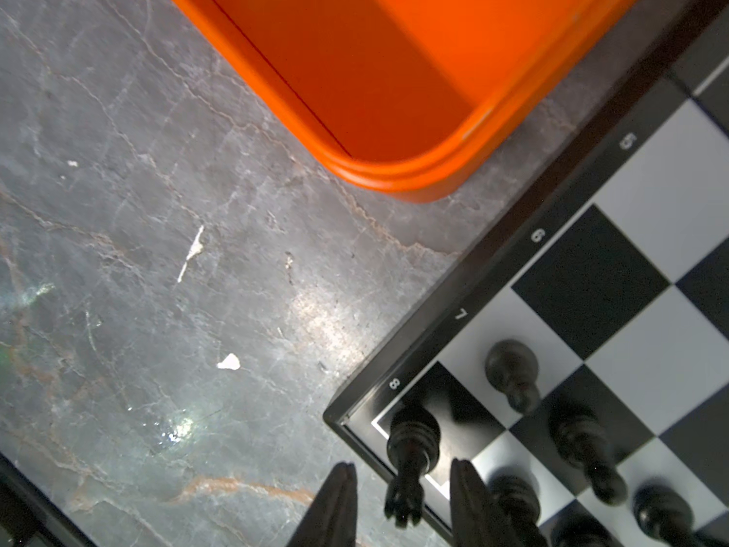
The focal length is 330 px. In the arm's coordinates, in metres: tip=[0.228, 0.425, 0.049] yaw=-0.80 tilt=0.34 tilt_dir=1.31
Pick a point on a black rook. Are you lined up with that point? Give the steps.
Black rook: pixel (412, 435)
Where the gripper would land: (397, 477)
Offset right in the image ≈ 0.003 m
Offset up in the image ≈ 0.004 m
Image right, in the arm's axes = (cos(yaw), sin(yaw)) = (cos(-0.80), sin(-0.80)) = (0.697, -0.717)
Image up, in the arm's axes = (-sin(yaw), cos(yaw)) = (0.717, 0.697)
Move = offset right · image right + offset up · image up = 0.003 · (0.697, -0.717) + 0.004 · (0.717, 0.697) = (0.005, 0.001) m
New position = tip + move = (0.228, 0.425) + (0.005, 0.001) = (0.233, 0.426) m
Length of the move = √(0.005² + 0.001²) = 0.005 m
Lined up (within 0.02 m)? 0.005 < 0.02, so yes
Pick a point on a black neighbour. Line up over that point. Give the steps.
Black neighbour: pixel (518, 488)
Where the gripper would land: (397, 477)
Offset right in the image ≈ 0.037 m
Offset up in the image ≈ -0.012 m
Image right, in the arm's axes = (cos(yaw), sin(yaw)) = (cos(-0.80), sin(-0.80)) = (0.697, -0.717)
Image up, in the arm's axes = (-sin(yaw), cos(yaw)) = (0.717, 0.697)
Move = offset right · image right + offset up · image up = 0.037 · (0.697, -0.717) + (-0.012) · (0.717, 0.697) = (0.017, -0.035) m
New position = tip + move = (0.228, 0.425) + (0.017, -0.035) = (0.245, 0.390) m
Length of the move = √(0.017² + (-0.035)²) = 0.039 m
Lined up already (within 0.02 m)? 0.039 ≥ 0.02, so no
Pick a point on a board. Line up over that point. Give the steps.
Board: pixel (702, 242)
Where the gripper would land: (397, 477)
Offset right in the image ≈ 0.082 m
Offset up in the image ≈ 0.061 m
Image right, in the arm's axes = (cos(yaw), sin(yaw)) = (cos(-0.80), sin(-0.80)) = (0.697, -0.717)
Image up, in the arm's axes = (-sin(yaw), cos(yaw)) = (0.717, 0.697)
Move = offset right · image right + offset up · image up = 0.082 · (0.697, -0.717) + 0.061 · (0.717, 0.697) = (0.101, -0.016) m
New position = tip + move = (0.228, 0.425) + (0.101, -0.016) = (0.329, 0.409) m
Length of the move = √(0.101² + (-0.016)²) = 0.102 m
Lined up already (within 0.02 m)? 0.102 ≥ 0.02, so no
